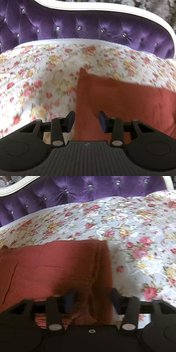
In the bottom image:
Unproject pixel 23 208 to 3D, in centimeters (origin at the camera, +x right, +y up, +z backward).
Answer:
(-29.1, 24.6, -46.8)

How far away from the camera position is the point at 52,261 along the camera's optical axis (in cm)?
18.1

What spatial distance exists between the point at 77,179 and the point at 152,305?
441mm

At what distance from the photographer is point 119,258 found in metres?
0.210

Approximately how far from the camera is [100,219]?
0.998ft

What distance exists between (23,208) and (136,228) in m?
0.484

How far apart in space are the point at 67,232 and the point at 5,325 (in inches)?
10.84

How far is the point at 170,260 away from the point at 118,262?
0.092 metres

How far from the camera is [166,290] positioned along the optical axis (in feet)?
0.498

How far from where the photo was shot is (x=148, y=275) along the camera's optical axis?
0.575 feet

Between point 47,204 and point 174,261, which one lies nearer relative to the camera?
point 174,261

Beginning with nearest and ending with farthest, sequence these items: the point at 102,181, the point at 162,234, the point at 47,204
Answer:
1. the point at 162,234
2. the point at 102,181
3. the point at 47,204

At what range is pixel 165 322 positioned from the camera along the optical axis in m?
0.052

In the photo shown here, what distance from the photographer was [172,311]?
65 millimetres

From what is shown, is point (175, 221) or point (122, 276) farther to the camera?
point (175, 221)

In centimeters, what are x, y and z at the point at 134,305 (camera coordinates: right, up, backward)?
(3.2, -2.9, -7.8)

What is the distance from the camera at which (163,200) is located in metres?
0.323

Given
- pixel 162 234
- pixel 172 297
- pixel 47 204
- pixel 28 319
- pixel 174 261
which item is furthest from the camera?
pixel 47 204

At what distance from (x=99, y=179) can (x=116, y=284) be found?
36.6 centimetres

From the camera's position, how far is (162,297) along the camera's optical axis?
0.484 ft

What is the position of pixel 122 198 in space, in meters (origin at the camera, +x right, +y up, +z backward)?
(0.115, 0.220, -0.370)

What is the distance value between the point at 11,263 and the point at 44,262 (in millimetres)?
83

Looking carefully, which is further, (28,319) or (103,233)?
(103,233)
